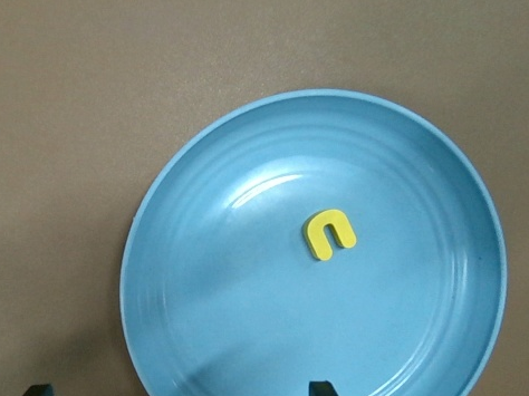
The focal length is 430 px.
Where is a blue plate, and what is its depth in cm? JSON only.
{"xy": [237, 319], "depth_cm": 23.0}
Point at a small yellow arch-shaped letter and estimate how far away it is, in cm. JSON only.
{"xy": [334, 219], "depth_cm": 22.2}
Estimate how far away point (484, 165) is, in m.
0.240
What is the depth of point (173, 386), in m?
0.219
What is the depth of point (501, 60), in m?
0.234
